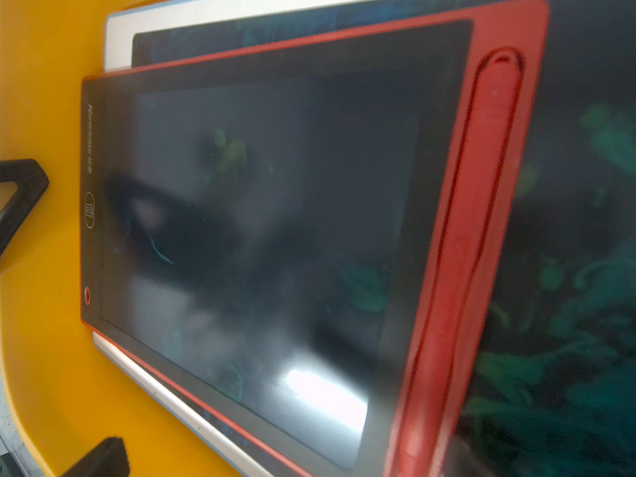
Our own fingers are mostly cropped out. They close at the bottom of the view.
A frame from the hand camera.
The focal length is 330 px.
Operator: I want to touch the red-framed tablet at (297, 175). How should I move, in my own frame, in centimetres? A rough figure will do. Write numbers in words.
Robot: Right zero centimetres, up six centimetres, forward five centimetres
